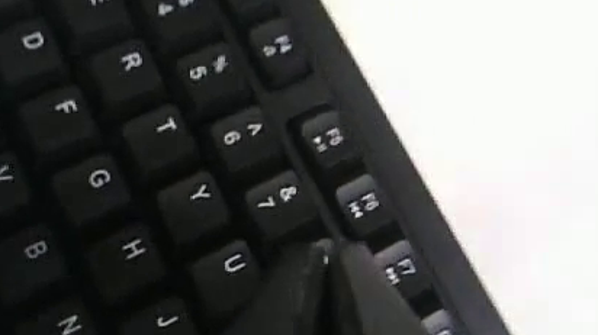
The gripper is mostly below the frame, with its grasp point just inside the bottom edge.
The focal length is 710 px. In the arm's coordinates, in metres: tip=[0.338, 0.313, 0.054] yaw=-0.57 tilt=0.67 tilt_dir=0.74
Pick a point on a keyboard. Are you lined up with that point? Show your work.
Keyboard: pixel (115, 102)
Where the gripper would land, going straight down: (273, 332)
Error right in the image ≈ -0.040 m
Error up in the image ≈ 0.053 m
Image right, in the arm's axes = (cos(yaw), sin(yaw)) = (cos(-0.57), sin(-0.57)) = (0.842, -0.540)
Image up, in the arm's axes = (-sin(yaw), cos(yaw)) = (0.540, 0.842)
Move = error right * image right + error up * image up = -0.040 * (0.842, -0.540) + 0.053 * (0.540, 0.842) = (-0.005, 0.066) m
Target = tip + move = (0.338, 0.313) + (-0.005, 0.066) = (0.333, 0.379) m
Distance to move = sqrt((-0.005)^2 + 0.066^2) = 0.066 m
Lined up (within 0.02 m)? 0.066 >= 0.02, so no
